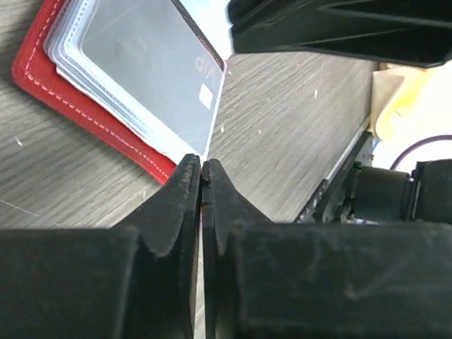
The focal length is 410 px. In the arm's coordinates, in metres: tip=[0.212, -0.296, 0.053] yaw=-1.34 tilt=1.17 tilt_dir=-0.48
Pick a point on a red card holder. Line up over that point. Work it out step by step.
Red card holder: at (36, 77)
Where the gripper would land: (147, 157)
Offset right in the image ≈ -0.046 m
Offset up in the image ≈ 0.032 m
Image right, in the arm's axes = (cos(yaw), sin(yaw)) = (cos(-1.34), sin(-1.34)) = (0.229, -0.973)
Image up, in the arm's axes = (-sin(yaw), cos(yaw)) = (0.973, 0.229)
Move = offset right × image right + offset up × image up = -0.046 × (0.229, -0.973) + 0.032 × (0.973, 0.229) = (0.021, 0.052) m
New position = tip + move = (0.212, -0.296) + (0.021, 0.052) = (0.233, -0.244) m
Length of the move = √(0.021² + 0.052²) = 0.056 m
Lined up before moving (within 0.02 m)? 0.056 ≥ 0.02, so no
